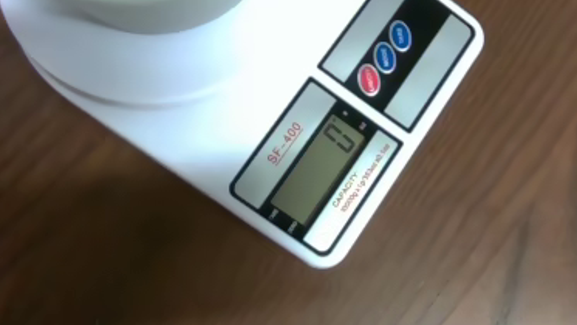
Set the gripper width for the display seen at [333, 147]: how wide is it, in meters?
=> 0.019 m
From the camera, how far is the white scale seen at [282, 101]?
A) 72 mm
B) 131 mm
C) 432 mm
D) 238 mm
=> D
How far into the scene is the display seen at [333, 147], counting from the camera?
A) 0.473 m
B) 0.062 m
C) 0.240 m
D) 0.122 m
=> C
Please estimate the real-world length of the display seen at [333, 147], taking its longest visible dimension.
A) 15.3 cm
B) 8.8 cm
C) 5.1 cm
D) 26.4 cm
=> C
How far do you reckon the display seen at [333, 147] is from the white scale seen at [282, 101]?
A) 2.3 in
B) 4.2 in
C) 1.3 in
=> C
